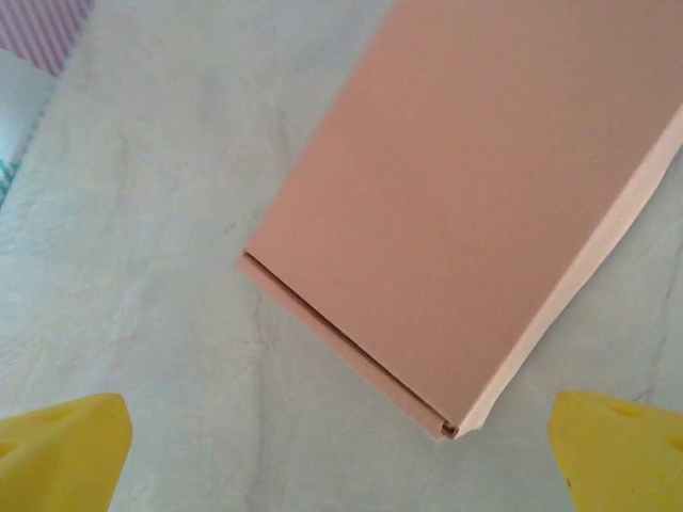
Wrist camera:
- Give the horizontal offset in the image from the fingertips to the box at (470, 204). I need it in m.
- Right 0.040 meters.
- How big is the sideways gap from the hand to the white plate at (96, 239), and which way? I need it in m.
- White plate not visible.
